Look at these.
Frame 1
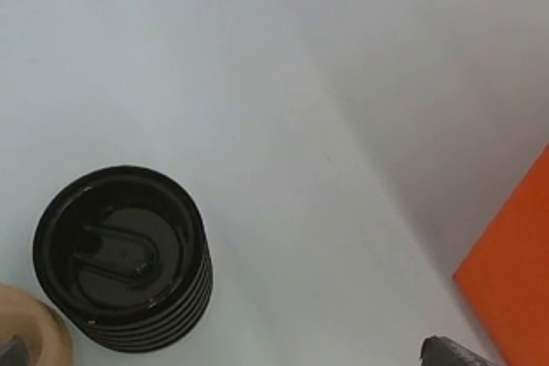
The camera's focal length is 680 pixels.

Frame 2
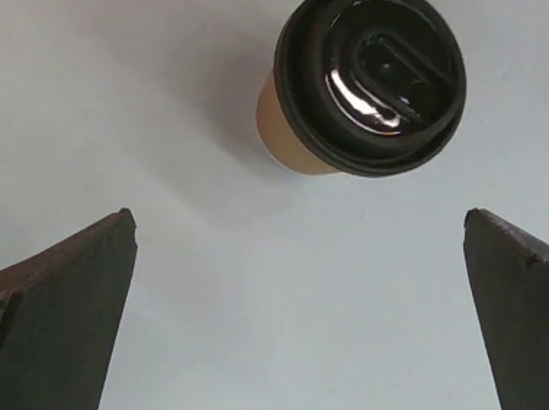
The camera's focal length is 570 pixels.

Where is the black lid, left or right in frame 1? left
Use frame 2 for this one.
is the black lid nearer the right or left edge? right
